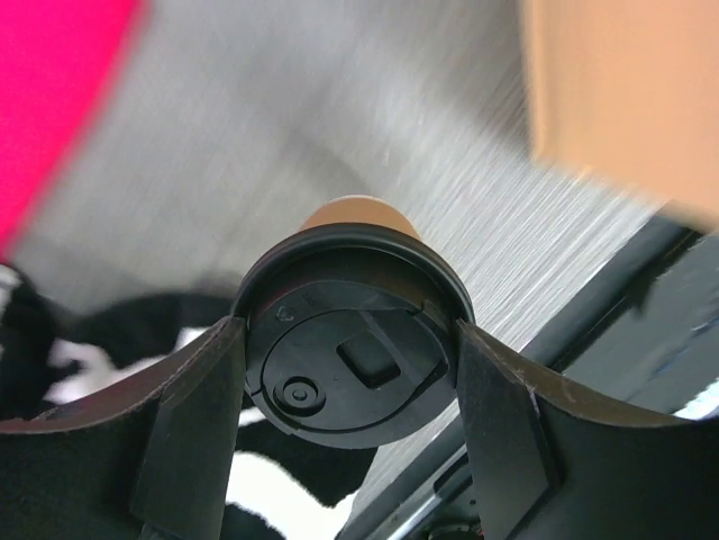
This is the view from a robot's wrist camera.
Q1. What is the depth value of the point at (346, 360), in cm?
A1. 14.3 cm

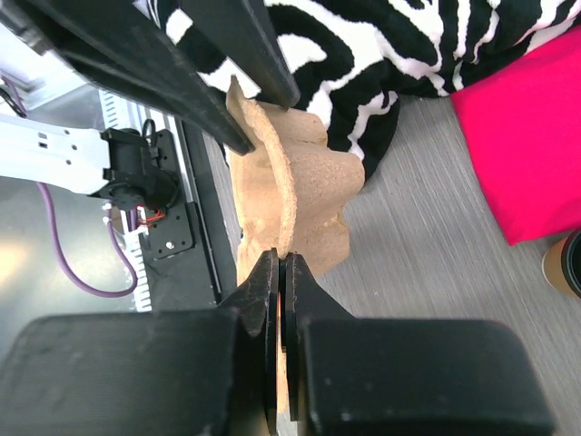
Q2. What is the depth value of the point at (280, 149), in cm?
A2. 13.1 cm

